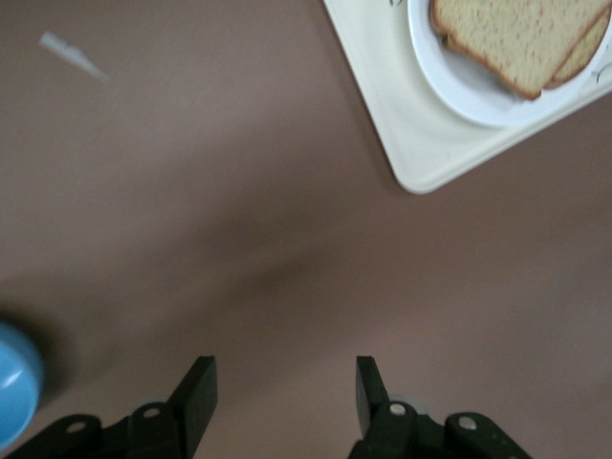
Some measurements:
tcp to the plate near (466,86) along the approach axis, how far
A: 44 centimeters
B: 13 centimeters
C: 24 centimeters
C

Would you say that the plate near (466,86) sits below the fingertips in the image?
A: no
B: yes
A

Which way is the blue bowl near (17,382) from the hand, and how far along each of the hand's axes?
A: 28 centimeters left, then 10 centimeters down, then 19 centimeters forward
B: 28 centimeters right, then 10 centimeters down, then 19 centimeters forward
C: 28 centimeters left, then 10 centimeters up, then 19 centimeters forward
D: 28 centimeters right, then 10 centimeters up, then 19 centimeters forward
A

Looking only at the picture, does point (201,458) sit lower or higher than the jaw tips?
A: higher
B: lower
B

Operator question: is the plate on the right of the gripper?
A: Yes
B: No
A

